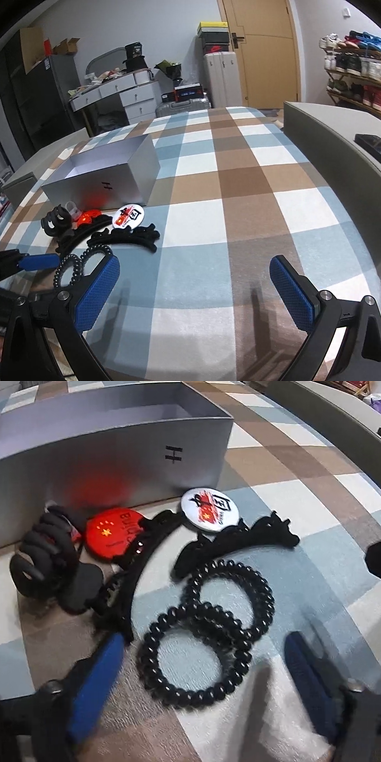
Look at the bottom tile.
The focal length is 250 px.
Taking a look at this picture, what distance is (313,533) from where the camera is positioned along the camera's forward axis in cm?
18.4

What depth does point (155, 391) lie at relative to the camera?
0.607 ft

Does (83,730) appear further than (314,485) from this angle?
No

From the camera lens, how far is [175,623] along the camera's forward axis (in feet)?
0.400

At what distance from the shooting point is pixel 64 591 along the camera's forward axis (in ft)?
0.406

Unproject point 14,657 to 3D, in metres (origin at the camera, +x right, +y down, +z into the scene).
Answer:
(-0.095, 0.046, 0.107)

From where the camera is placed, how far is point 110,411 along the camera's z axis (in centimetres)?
18.5

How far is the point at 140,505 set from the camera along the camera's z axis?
176 millimetres

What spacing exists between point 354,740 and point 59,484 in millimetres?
176

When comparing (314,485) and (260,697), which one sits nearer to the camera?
(260,697)

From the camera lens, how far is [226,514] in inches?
6.83

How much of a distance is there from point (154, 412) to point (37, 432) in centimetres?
11.0

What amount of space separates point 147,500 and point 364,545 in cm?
18.7

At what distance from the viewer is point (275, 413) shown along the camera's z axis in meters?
0.331

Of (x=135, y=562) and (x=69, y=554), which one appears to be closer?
(x=69, y=554)

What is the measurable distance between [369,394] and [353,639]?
1.524 m

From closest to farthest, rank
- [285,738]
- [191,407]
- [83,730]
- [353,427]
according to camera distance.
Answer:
[83,730], [285,738], [191,407], [353,427]

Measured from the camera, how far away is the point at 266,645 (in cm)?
13.0

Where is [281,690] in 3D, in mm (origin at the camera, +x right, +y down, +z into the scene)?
(47, 63, 116)

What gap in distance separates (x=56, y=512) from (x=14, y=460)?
0.043 metres

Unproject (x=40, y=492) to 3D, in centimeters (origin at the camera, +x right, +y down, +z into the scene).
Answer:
(-9.0, -4.7, 12.7)

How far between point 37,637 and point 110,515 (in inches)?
3.51

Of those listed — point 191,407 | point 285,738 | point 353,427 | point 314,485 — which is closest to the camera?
point 285,738
